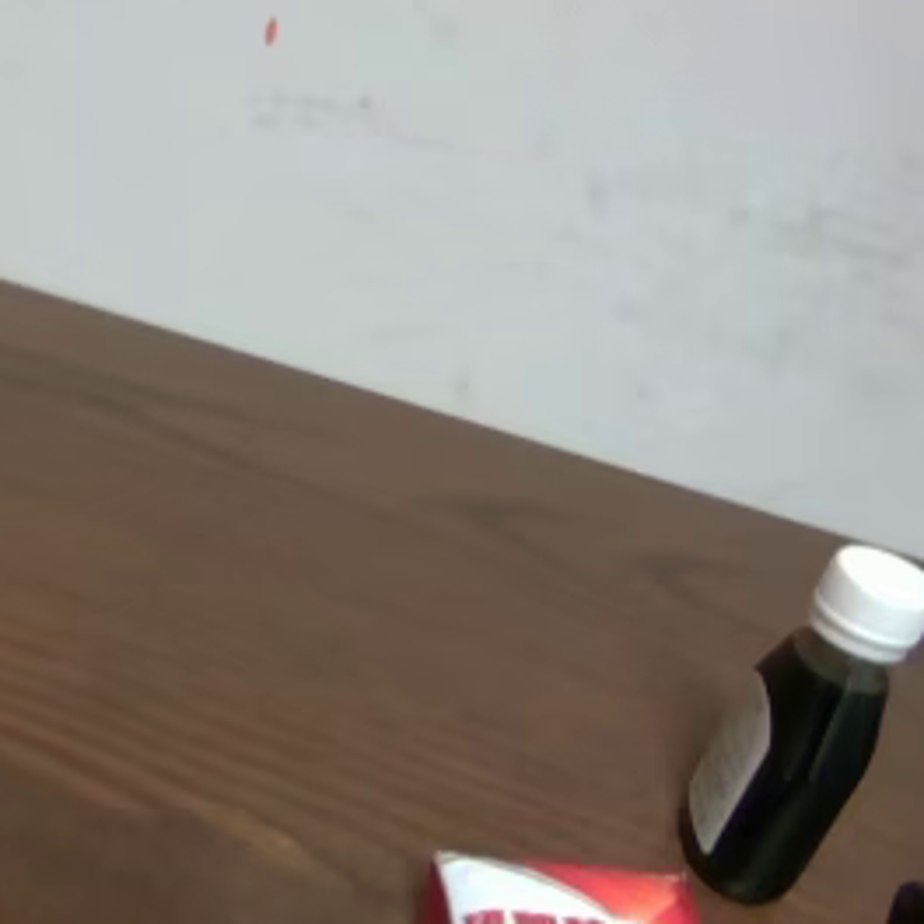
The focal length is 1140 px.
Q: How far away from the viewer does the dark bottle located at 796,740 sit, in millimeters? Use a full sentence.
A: The estimated depth of the dark bottle located at 796,740 from the camera is 328 millimeters.
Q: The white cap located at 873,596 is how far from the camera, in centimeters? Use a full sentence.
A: Relative to the camera, the white cap located at 873,596 sits at a depth of 30.8 centimeters.
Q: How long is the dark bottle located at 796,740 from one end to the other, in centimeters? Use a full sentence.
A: Lengthwise, the dark bottle located at 796,740 comes in at around 11.6 centimeters.
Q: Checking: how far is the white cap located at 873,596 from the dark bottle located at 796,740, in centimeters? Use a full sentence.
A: Between the white cap located at 873,596 and the dark bottle located at 796,740, the distance is 4.9 centimeters.
